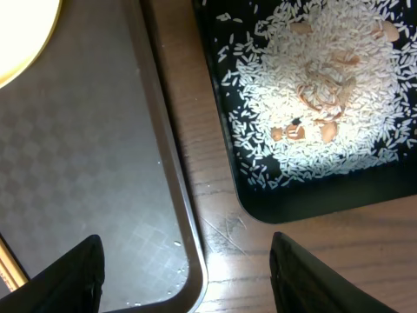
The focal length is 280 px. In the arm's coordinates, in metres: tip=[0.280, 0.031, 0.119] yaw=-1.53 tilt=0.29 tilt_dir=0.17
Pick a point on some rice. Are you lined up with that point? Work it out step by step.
Rice: pixel (323, 87)
Going straight down, the gripper lands at: (189, 175)
Gap right in the image ≈ 0.097 m
Gap up in the image ≈ 0.067 m
Image right, in the arm's axes = (cos(yaw), sin(yaw)) = (cos(-1.53), sin(-1.53)) = (0.041, -0.999)
Image up, in the arm's axes = (-sin(yaw), cos(yaw)) = (0.999, 0.041)
Move = gap right × image right + gap up × image up = 0.097 × (0.041, -0.999) + 0.067 × (0.999, 0.041) = (0.071, -0.094) m
Target = tip + move = (0.280, 0.031) + (0.071, -0.094) = (0.351, -0.063) m
Distance to move = √(0.071² + (-0.094)²) = 0.118 m
Lined up (within 0.02 m)? 0.118 ≥ 0.02, so no
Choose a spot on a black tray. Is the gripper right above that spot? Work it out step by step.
Black tray: pixel (298, 204)
Going straight down, the gripper lands at: (189, 175)
Gap right in the image ≈ 0.079 m
Gap up in the image ≈ -0.016 m
Image right, in the arm's axes = (cos(yaw), sin(yaw)) = (cos(-1.53), sin(-1.53)) = (0.041, -0.999)
Image up, in the arm's axes = (-sin(yaw), cos(yaw)) = (0.999, 0.041)
Move = gap right × image right + gap up × image up = 0.079 × (0.041, -0.999) + (-0.016) × (0.999, 0.041) = (-0.013, -0.080) m
Target = tip + move = (0.280, 0.031) + (-0.013, -0.080) = (0.267, -0.049) m
Distance to move = √((-0.013)² + (-0.080)²) = 0.081 m
Lined up (within 0.02 m)? 0.081 ≥ 0.02, so no
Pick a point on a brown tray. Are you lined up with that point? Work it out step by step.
Brown tray: pixel (80, 174)
Going straight down, the gripper lands at: (189, 175)
Gap right in the image ≈ -0.087 m
Gap up in the image ≈ 0.000 m
Image right, in the arm's axes = (cos(yaw), sin(yaw)) = (cos(-1.53), sin(-1.53)) = (0.041, -0.999)
Image up, in the arm's axes = (-sin(yaw), cos(yaw)) = (0.999, 0.041)
Move = gap right × image right + gap up × image up = -0.087 × (0.041, -0.999) + 0.000 × (0.999, 0.041) = (-0.004, 0.087) m
Target = tip + move = (0.280, 0.031) + (-0.004, 0.087) = (0.276, 0.118) m
Distance to move = √((-0.004)² + 0.087²) = 0.087 m
Lined up (within 0.02 m)? 0.087 ≥ 0.02, so no
